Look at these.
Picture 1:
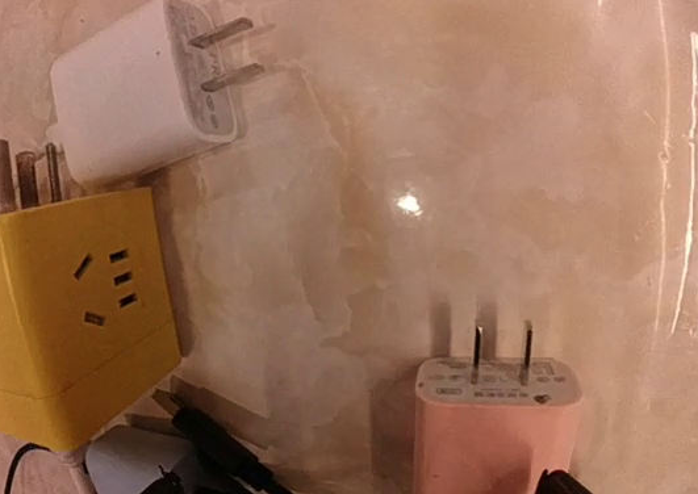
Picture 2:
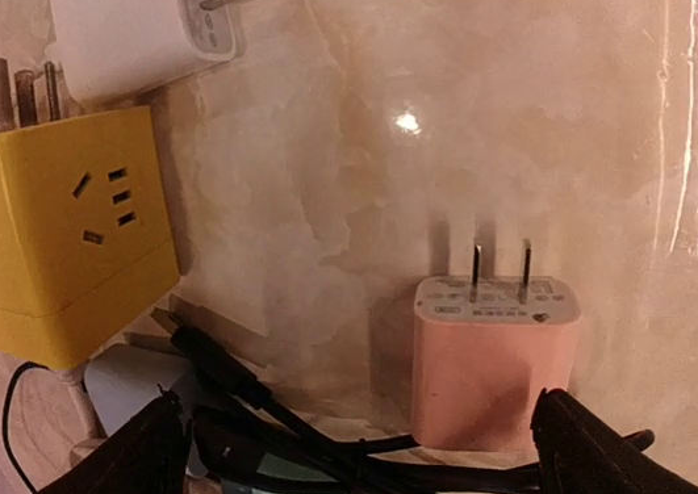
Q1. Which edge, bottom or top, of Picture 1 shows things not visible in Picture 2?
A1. top

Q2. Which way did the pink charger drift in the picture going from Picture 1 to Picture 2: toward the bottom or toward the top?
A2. toward the top

